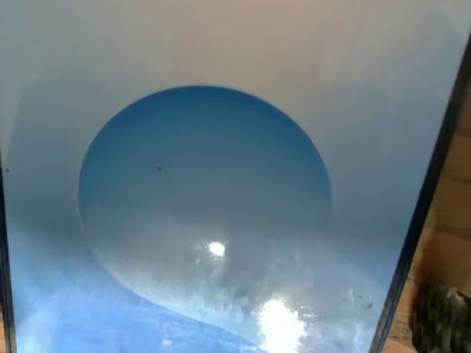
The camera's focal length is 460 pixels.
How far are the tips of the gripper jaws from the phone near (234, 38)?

roughly 2.3 in

